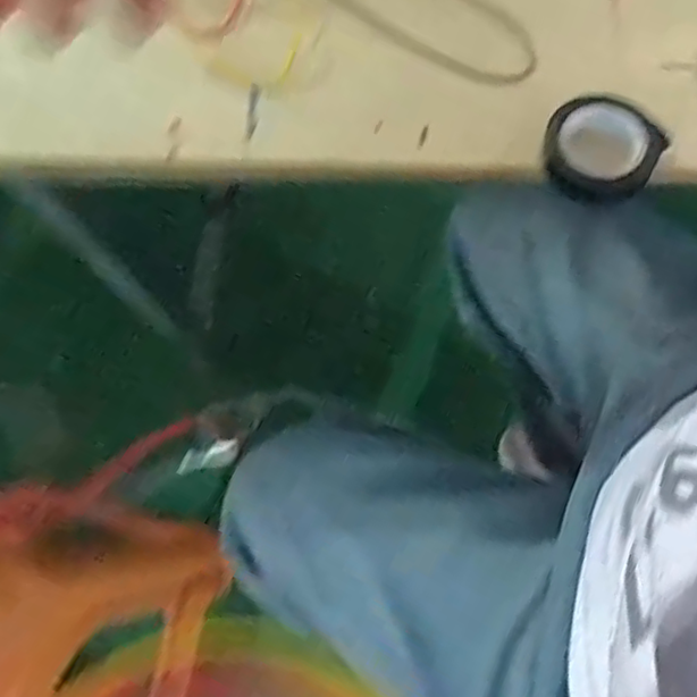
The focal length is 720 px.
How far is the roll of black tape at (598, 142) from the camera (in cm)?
39.2
